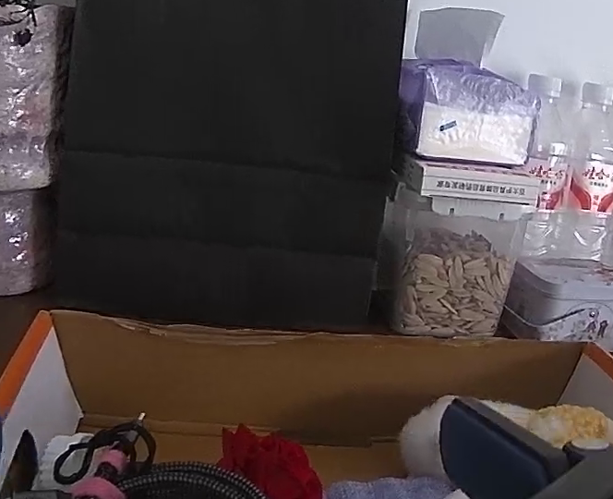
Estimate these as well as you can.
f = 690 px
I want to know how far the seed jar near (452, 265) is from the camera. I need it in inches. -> It's roughly 21.5 inches from the lens.
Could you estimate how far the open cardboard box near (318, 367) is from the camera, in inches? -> The camera is 15.0 inches from the open cardboard box near (318, 367).
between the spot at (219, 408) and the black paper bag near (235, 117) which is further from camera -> It would be the black paper bag near (235, 117).
